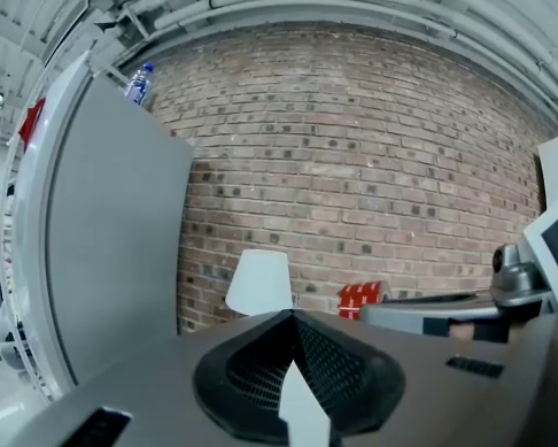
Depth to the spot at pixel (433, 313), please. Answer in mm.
approx. 73 mm

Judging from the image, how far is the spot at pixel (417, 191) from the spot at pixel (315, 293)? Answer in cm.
approx. 59.0 cm

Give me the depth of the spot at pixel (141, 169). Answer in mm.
approx. 459 mm

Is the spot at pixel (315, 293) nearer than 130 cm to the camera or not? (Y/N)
Y

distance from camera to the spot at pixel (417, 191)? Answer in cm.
approx. 58.9 cm

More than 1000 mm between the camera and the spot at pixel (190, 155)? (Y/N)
N

